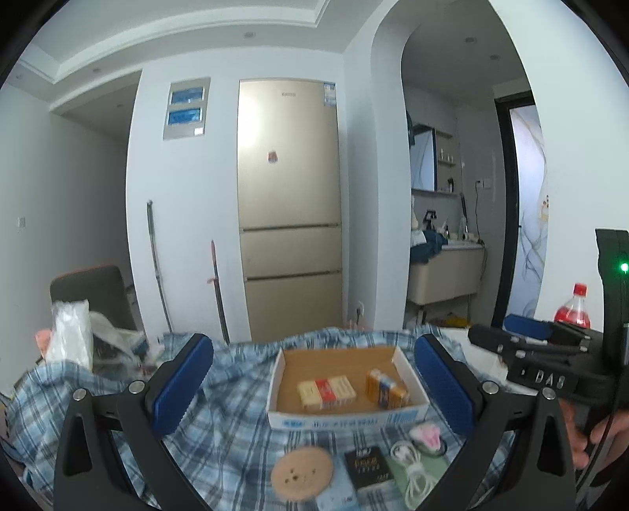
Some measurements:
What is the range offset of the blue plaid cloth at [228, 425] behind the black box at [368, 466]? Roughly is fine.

approximately 82 mm

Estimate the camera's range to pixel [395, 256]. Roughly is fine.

approximately 1449 mm

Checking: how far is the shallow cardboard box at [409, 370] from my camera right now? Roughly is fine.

approximately 382 mm

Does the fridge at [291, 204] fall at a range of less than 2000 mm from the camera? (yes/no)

yes

